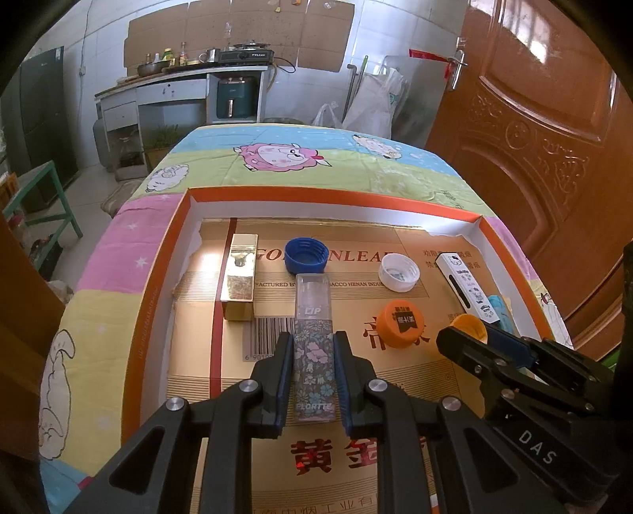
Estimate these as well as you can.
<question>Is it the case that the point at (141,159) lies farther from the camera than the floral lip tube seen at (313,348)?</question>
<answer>yes</answer>
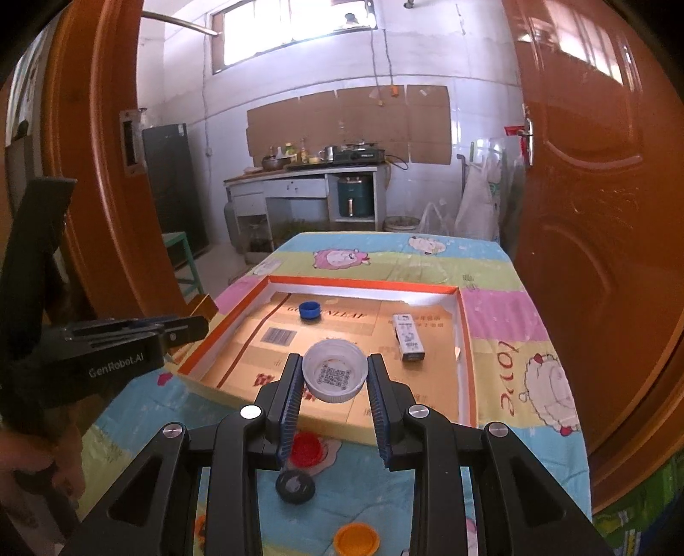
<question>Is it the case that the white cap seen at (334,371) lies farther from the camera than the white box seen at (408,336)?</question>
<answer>no</answer>
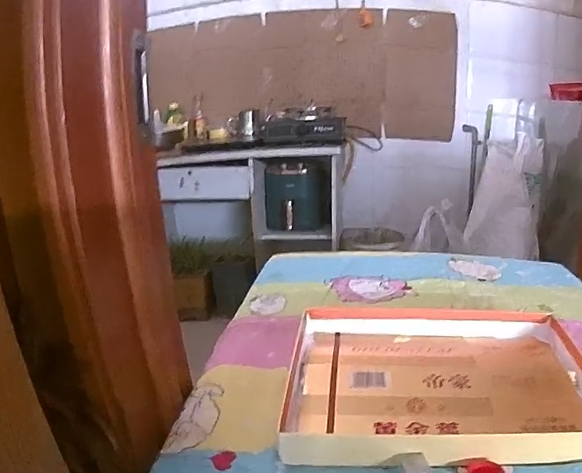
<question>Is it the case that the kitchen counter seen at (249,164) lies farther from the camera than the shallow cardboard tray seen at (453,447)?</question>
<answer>yes</answer>
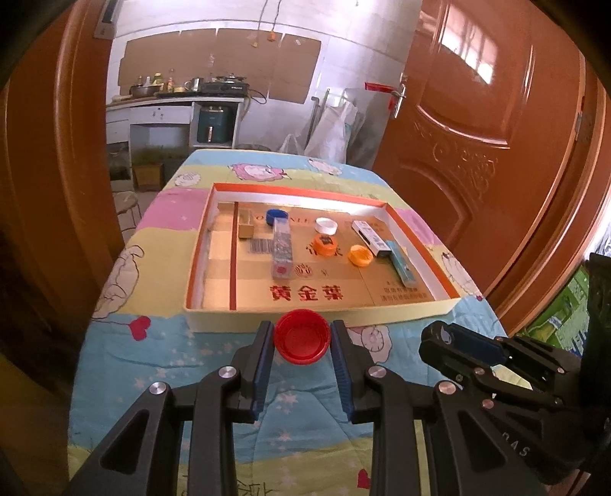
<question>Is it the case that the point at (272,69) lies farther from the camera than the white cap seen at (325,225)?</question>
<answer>yes</answer>
